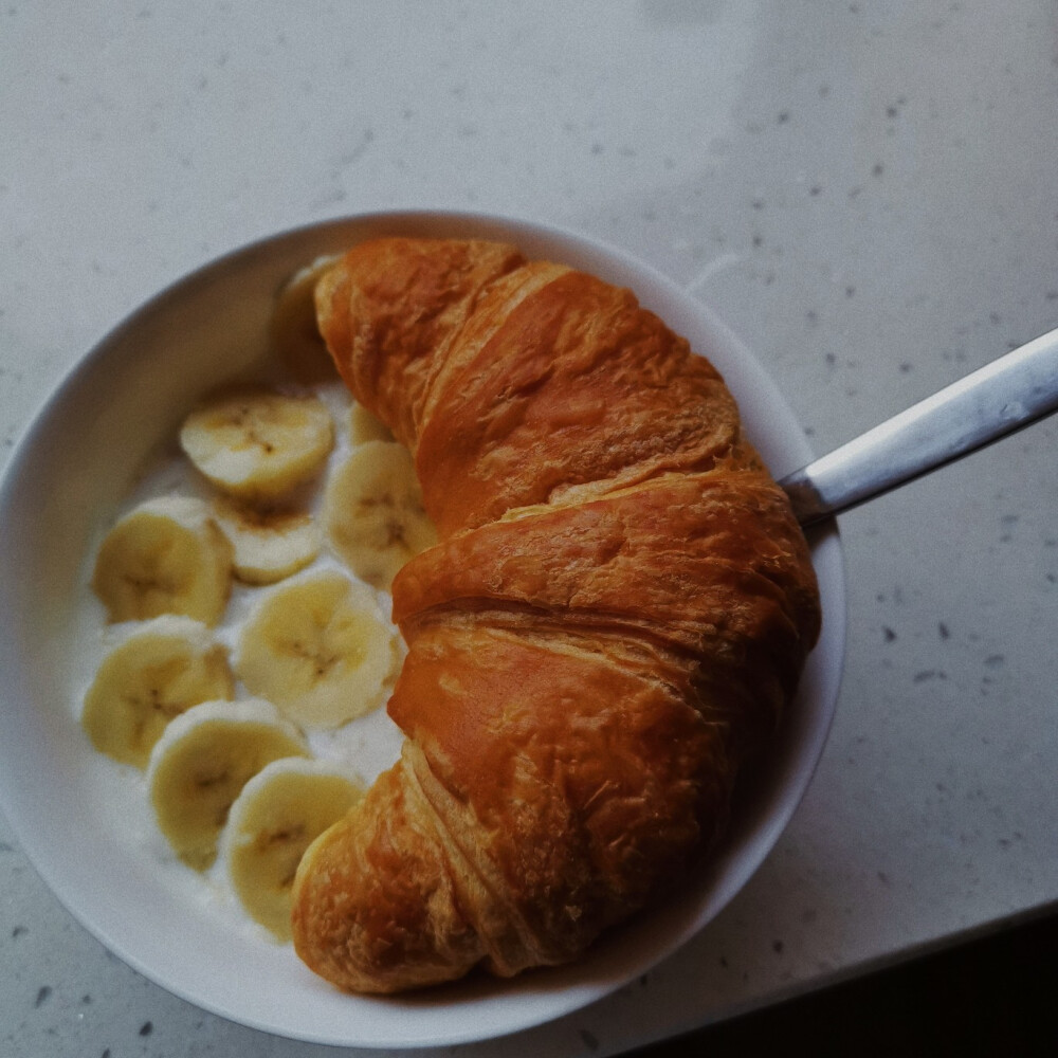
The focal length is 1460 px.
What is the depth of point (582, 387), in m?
0.271
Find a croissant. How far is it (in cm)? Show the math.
Location: (546, 619)
Endpoints: (514, 973), (572, 270)
Size in pixels = √((572 − 514)² + (973 − 270)²) = 705 px
True size ≈ 12.5 cm
Distance = focal length × true size ÷ size in pixels = 1460 × 12.5 ÷ 705 = 25.9 cm
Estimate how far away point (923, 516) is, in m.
0.326
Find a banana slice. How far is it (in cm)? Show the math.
Location: (279, 832)
Endpoints: (245, 910), (313, 762)
Size in pixels = √((313 − 245)² + (910 − 762)²) = 163 px
True size ≈ 3.2 cm
Distance = focal length × true size ÷ size in pixels = 1460 × 3.2 ÷ 163 = 28.7 cm
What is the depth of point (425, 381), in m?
0.286
